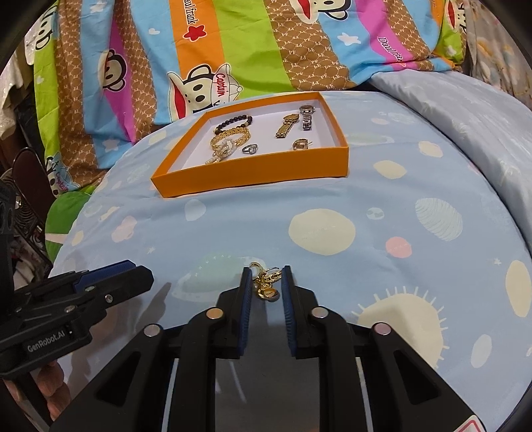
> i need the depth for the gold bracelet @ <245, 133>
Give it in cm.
28.5 centimeters
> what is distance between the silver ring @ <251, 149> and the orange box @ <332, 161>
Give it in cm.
11.5 centimeters
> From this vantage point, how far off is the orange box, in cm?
16.9 centimeters
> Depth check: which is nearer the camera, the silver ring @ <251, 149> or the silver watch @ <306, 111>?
the silver ring
